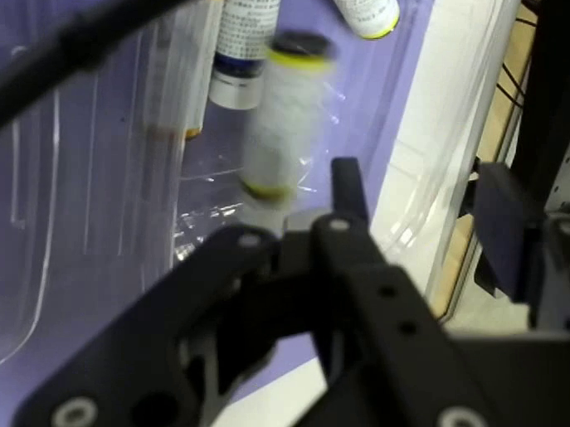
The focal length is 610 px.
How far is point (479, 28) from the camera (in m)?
0.373
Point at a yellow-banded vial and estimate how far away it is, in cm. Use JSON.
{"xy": [289, 113], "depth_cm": 25.1}
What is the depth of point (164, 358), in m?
0.088
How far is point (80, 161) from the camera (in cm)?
22.4
